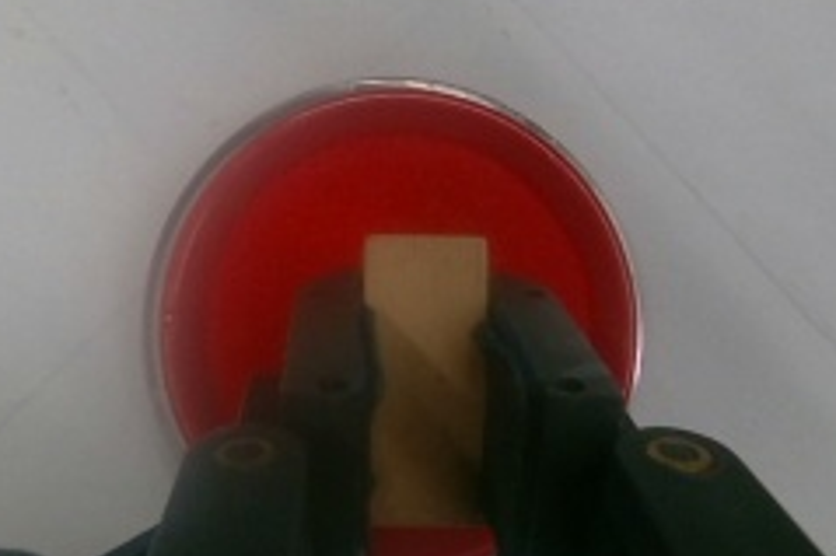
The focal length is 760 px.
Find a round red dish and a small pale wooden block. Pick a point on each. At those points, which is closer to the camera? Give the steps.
Round red dish: pixel (386, 155), depth: about 12.2 cm
Small pale wooden block: pixel (424, 271), depth: about 9.4 cm
Depths: 9.4 < 12.2
Answer: small pale wooden block
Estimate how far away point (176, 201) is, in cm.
12.9
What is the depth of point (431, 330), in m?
0.09
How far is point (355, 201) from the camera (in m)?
0.12
